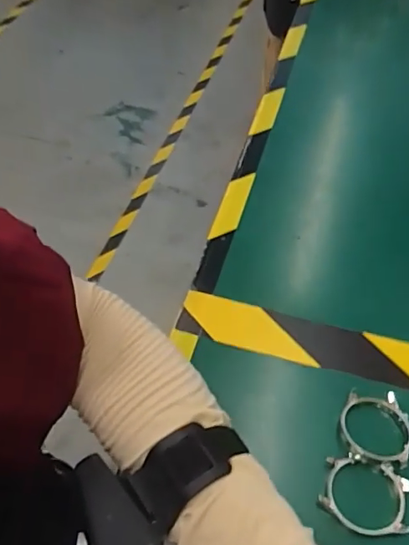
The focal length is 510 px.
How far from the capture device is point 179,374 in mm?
302

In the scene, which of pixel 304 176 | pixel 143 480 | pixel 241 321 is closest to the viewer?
pixel 143 480

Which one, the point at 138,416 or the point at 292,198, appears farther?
the point at 292,198

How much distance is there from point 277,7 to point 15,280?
1.140 meters

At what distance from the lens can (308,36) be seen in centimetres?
82.9

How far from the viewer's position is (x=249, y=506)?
247mm

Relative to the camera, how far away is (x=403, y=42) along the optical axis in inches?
31.10

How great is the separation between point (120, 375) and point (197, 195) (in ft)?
4.252

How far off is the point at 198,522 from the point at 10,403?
115 millimetres

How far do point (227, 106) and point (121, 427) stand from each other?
1.508 metres

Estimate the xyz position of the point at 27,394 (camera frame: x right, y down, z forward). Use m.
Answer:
(-0.094, 0.065, 0.264)

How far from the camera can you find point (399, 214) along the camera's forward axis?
80.8 centimetres

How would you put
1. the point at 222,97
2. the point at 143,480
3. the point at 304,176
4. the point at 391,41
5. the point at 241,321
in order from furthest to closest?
the point at 222,97 > the point at 304,176 > the point at 391,41 > the point at 241,321 > the point at 143,480

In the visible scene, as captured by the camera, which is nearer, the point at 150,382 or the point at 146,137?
the point at 150,382

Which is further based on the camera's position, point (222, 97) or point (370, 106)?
point (222, 97)

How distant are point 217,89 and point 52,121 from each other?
56.0 cm

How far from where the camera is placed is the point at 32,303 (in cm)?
24.9

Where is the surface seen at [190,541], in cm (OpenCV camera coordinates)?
(-0.8, 13.7, 25.1)

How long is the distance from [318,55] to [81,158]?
0.991m

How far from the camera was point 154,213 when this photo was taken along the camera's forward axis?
1575 millimetres

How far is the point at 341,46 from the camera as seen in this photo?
82.6cm

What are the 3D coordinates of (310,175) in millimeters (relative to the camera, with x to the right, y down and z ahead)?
(182, -165, 888)

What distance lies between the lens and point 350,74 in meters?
0.839
